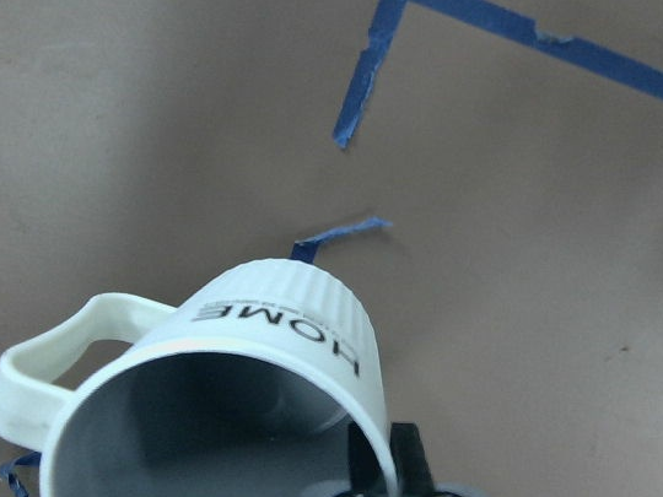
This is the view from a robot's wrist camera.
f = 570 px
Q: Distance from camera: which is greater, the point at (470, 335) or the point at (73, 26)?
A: the point at (470, 335)
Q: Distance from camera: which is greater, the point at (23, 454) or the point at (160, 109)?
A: the point at (23, 454)
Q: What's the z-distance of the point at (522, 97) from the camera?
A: about 8.8 inches
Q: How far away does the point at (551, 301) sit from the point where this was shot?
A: about 9.7 inches
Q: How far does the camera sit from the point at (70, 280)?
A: about 9.3 inches
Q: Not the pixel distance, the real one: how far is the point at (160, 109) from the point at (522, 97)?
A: about 5.5 inches
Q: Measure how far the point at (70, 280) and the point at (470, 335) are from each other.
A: about 6.7 inches
